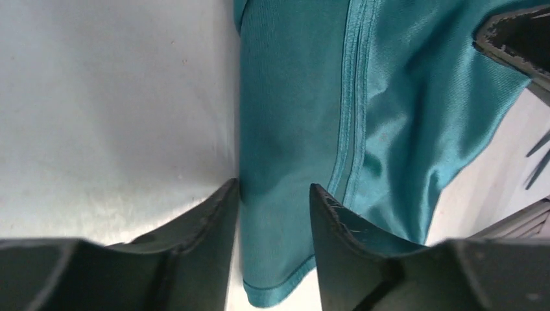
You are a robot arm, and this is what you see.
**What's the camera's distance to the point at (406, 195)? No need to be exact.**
9 in.

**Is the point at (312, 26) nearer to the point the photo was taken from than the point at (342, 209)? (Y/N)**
N.

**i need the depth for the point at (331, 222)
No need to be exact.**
4 in.

